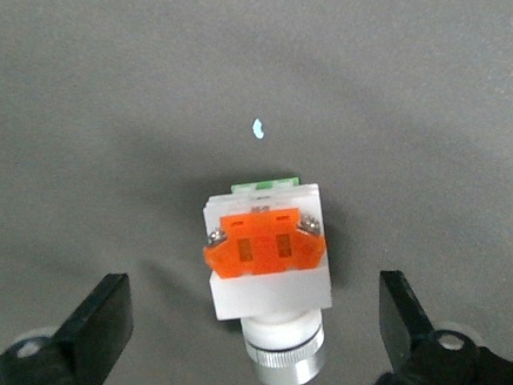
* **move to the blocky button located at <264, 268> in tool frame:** Right by 0.4 centimetres, up by 2.4 centimetres and back by 2.6 centimetres.
